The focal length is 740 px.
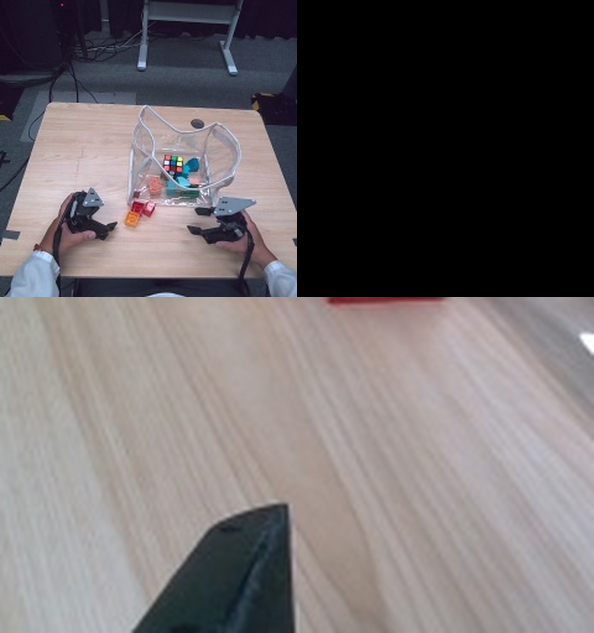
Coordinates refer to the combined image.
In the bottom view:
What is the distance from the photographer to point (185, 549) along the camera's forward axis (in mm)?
157

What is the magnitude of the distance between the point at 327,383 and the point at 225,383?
25mm

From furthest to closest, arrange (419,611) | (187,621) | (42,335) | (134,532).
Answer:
1. (42,335)
2. (134,532)
3. (419,611)
4. (187,621)

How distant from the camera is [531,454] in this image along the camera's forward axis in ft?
0.51

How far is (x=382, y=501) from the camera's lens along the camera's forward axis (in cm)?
15.6

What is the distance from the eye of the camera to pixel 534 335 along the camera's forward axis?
0.18m

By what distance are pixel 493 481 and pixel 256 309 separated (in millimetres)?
84

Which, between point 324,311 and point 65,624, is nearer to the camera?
point 65,624

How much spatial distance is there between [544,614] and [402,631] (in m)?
0.03

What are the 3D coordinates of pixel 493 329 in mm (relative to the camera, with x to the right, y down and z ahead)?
(50, -34, 183)

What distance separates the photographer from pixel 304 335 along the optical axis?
0.19m

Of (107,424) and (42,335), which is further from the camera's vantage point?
(42,335)

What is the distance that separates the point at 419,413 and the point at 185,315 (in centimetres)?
7.2

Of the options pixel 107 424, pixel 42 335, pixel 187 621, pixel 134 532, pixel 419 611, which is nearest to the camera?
pixel 187 621

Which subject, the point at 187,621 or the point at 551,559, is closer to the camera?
the point at 187,621

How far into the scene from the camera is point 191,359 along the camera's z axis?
193 millimetres

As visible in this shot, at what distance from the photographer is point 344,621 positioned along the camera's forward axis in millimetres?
140

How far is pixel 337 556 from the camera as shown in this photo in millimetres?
149

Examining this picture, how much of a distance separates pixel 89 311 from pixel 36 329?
0.048ft

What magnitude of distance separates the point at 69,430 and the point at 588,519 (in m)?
0.12

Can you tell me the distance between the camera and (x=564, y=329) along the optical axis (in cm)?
17.8

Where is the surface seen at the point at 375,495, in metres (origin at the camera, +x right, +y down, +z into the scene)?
(0.017, 0.007, 0.157)

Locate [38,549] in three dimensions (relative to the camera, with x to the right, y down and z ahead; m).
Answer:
(-0.053, 0.018, 0.164)
